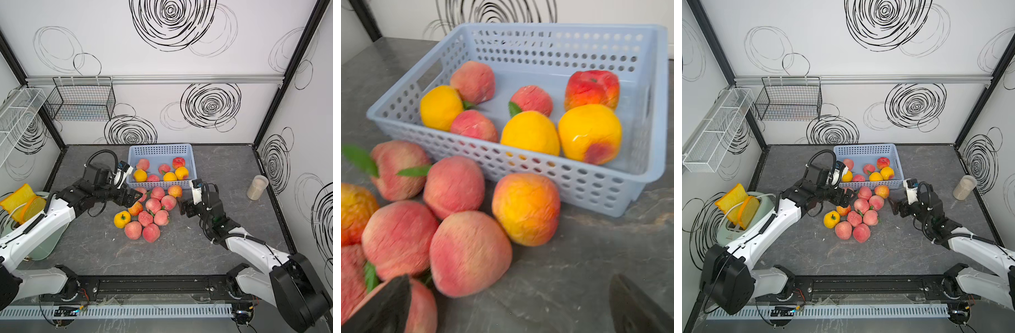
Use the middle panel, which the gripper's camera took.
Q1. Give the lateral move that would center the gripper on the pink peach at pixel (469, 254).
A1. Left by 0.033 m

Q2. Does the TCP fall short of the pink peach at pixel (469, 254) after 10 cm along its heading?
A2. No

